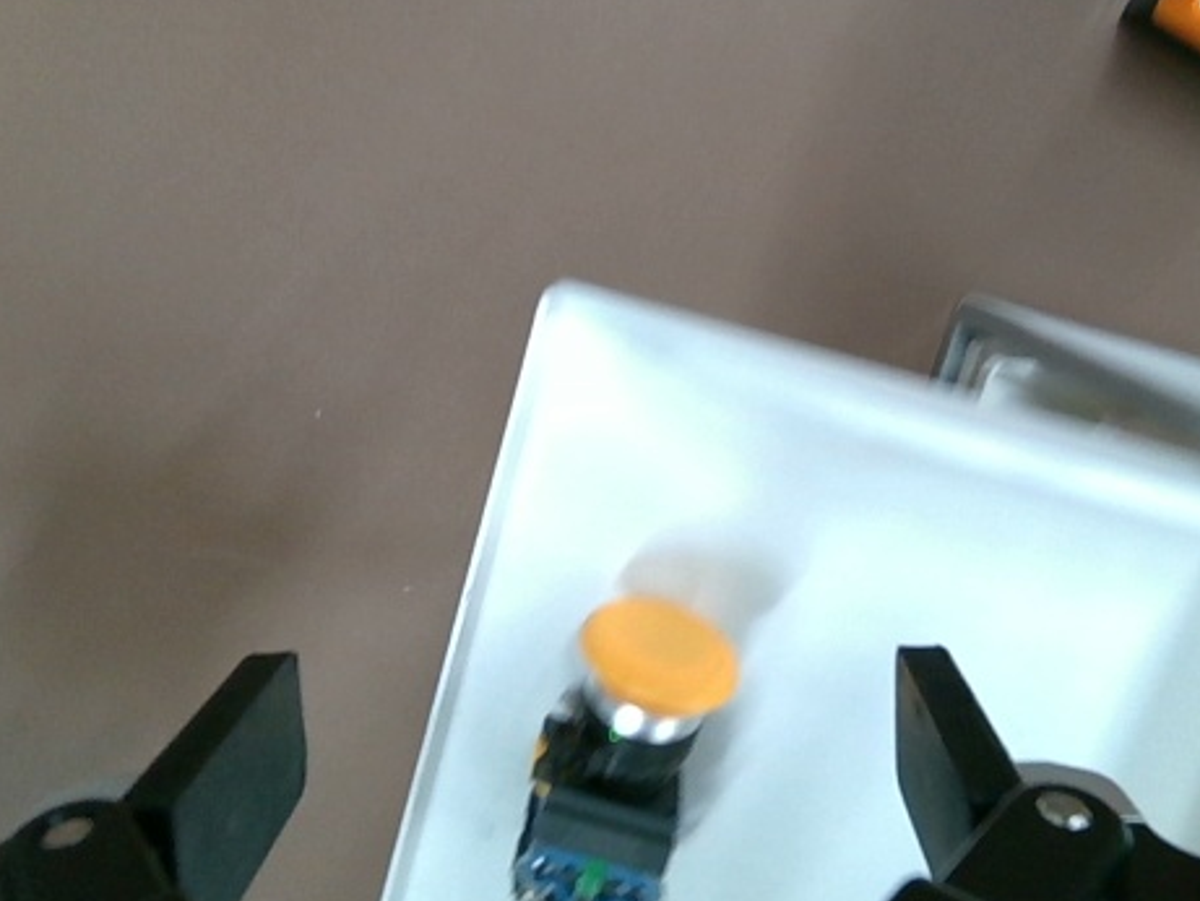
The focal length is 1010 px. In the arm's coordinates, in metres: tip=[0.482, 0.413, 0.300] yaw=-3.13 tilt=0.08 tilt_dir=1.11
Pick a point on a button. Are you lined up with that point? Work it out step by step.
Button: at (646, 712)
Going straight down, the gripper lands at: (630, 475)
Offset right in the image ≈ 0.004 m
Offset up in the image ≈ -0.047 m
Image right, in the arm's axes = (cos(yaw), sin(yaw)) = (cos(-3.13), sin(-3.13)) = (-1.000, -0.012)
Image up, in the arm's axes = (-sin(yaw), cos(yaw)) = (0.012, -1.000)
Move = offset right × image right + offset up × image up = 0.004 × (-1.000, -0.012) + (-0.047) × (0.012, -1.000) = (-0.005, 0.047) m
New position = tip + move = (0.482, 0.413) + (-0.005, 0.047) = (0.477, 0.460) m
Distance to move = √((-0.005)² + 0.047²) = 0.047 m
Lined up (within 0.02 m)? 0.047 ≥ 0.02, so no
